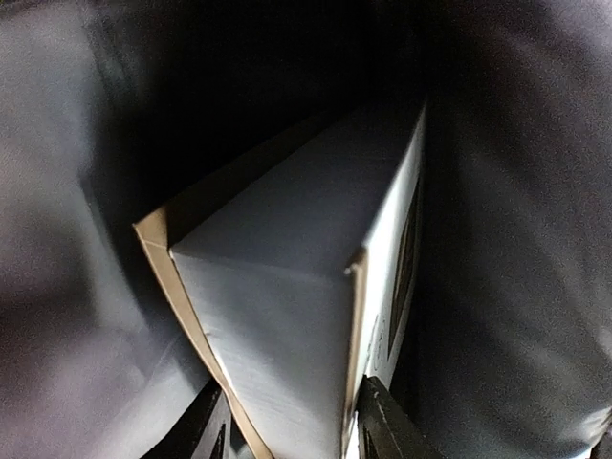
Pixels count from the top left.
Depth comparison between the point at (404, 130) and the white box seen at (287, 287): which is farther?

The point at (404, 130).

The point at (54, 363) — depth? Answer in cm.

7.7 centimetres.

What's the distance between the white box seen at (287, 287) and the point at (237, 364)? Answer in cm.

3.6 centimetres.

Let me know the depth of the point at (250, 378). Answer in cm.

8.2 centimetres.

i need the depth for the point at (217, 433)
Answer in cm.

7.4 centimetres.

